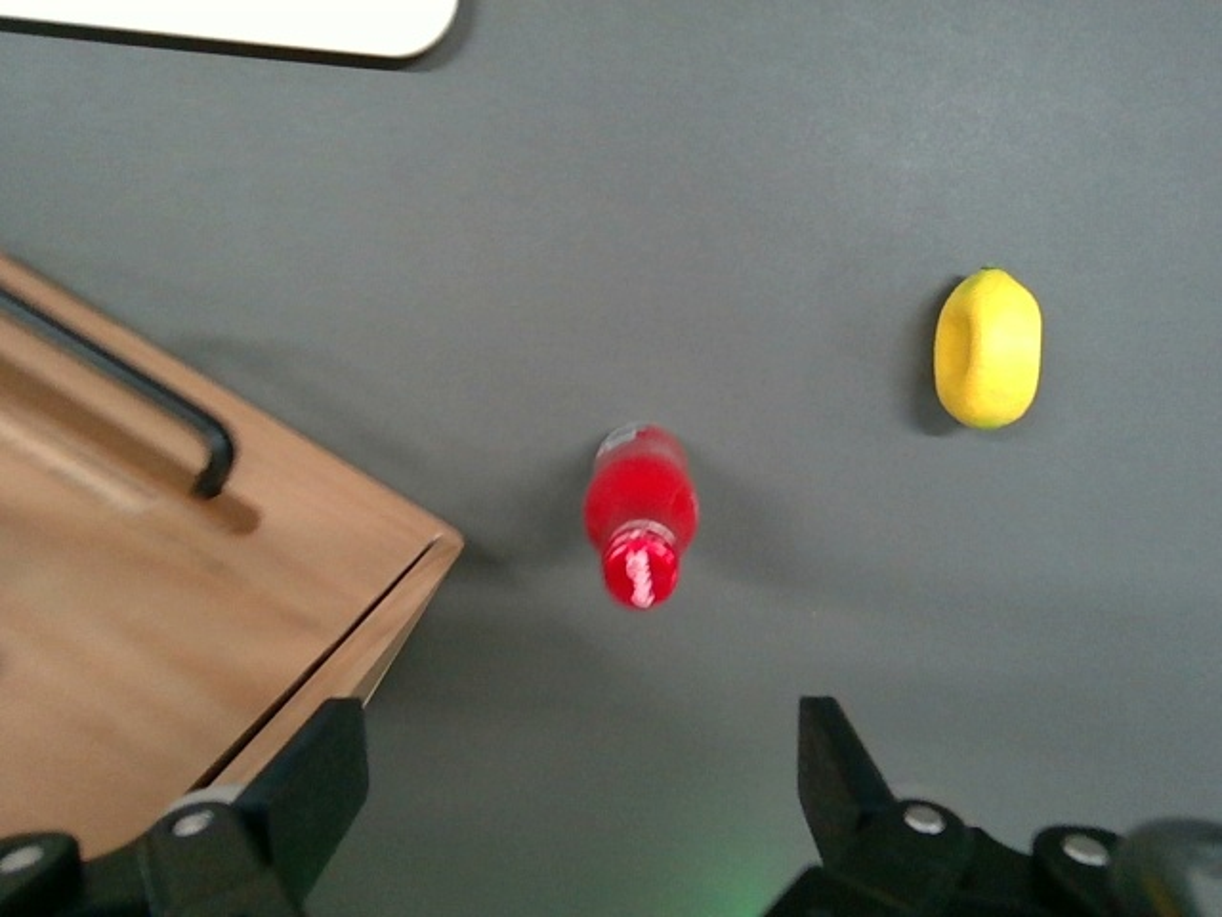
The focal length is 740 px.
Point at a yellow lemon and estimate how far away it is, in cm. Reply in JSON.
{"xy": [986, 342], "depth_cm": 37.7}
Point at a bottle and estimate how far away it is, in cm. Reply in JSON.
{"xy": [642, 514], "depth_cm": 28.4}
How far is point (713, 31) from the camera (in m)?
0.39
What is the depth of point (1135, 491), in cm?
44.3
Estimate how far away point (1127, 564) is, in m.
0.45
